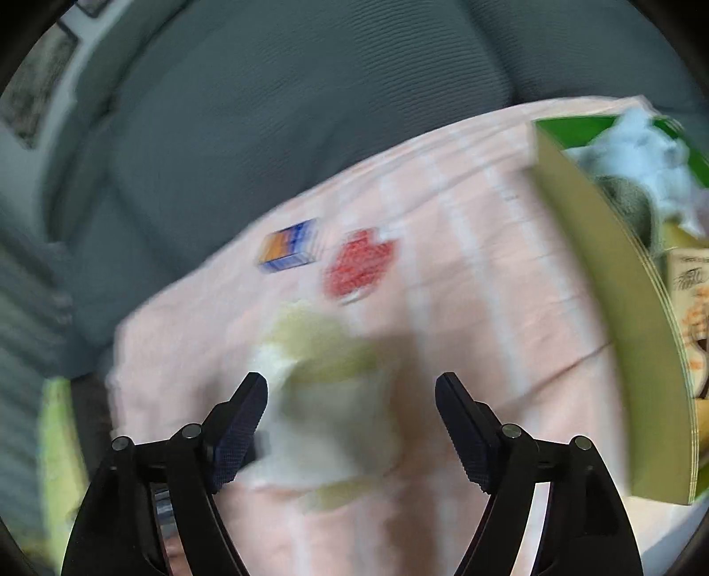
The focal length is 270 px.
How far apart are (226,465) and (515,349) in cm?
16.5

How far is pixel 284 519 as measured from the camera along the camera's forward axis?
16.1cm

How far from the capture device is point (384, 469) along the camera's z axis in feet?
0.50

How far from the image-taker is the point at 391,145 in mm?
316

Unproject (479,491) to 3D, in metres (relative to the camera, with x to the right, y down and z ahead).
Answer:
(0.073, 0.107, 0.117)

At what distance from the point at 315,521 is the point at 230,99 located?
1.524 ft

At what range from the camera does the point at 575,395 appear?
11.3 centimetres

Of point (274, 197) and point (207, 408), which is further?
point (274, 197)

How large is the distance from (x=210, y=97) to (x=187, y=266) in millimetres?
336

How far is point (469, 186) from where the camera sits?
0.23 m

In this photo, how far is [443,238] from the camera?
0.22 meters

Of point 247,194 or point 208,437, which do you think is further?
point 247,194

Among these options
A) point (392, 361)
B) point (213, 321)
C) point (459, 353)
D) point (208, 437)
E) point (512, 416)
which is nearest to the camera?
point (208, 437)

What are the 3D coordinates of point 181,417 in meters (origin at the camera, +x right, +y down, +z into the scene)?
(-0.229, 0.153, 0.291)

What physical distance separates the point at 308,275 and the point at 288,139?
187mm

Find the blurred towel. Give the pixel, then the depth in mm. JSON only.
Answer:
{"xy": [328, 398], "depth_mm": 201}

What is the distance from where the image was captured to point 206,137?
0.977 feet

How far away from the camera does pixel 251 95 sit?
0.26 metres

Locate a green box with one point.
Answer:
[640,325]

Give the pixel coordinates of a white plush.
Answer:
(638, 150)
